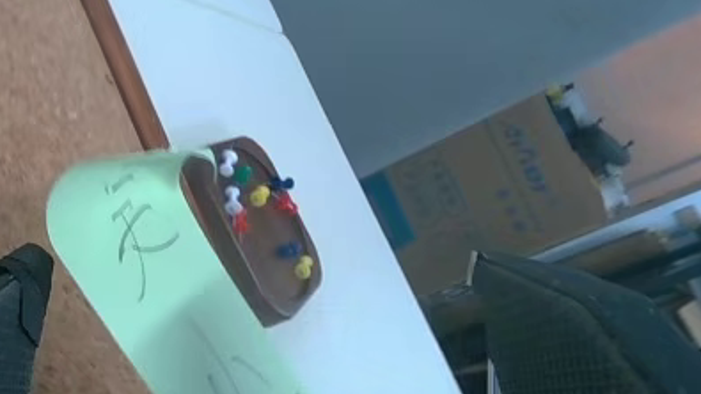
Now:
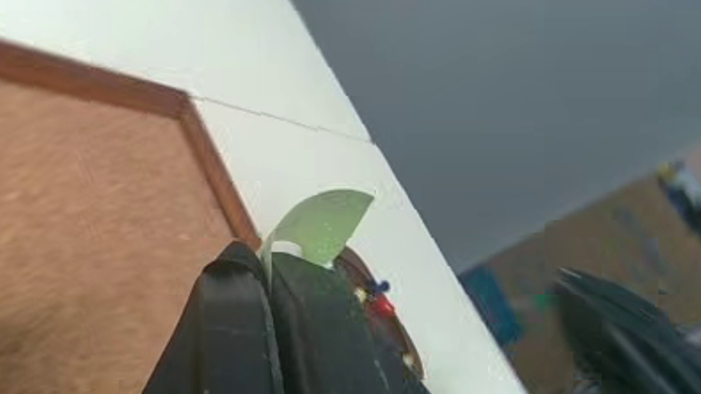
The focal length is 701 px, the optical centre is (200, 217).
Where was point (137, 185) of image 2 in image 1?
[22, 51]
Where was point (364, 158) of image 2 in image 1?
[273, 48]
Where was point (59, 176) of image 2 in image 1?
out of view
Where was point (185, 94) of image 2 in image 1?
out of view
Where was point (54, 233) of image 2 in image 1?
out of view
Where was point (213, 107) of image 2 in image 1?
out of view
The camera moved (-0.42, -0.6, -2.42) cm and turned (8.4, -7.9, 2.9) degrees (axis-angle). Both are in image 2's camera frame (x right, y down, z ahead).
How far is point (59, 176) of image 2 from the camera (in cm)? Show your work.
Match in image 1: out of view, so can't triangulate
Depth by eye ≈ 23.2 cm
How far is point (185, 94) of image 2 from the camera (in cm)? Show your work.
Match in image 1: out of view, so can't triangulate
Depth by eye ≈ 32.8 cm
